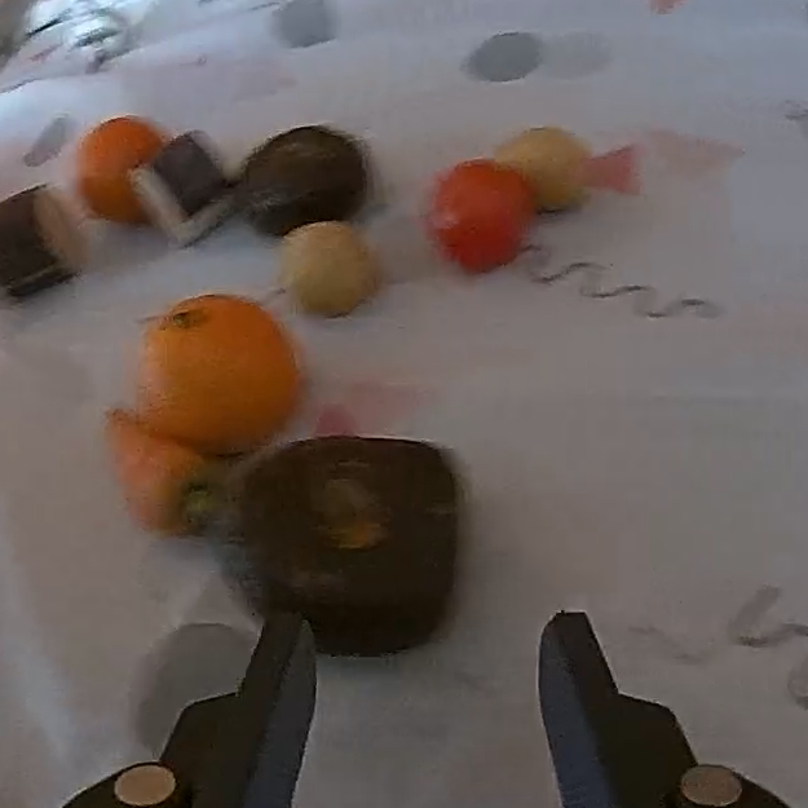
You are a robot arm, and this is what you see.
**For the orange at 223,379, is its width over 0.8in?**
yes

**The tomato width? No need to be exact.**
1in

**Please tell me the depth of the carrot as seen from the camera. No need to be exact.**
7in

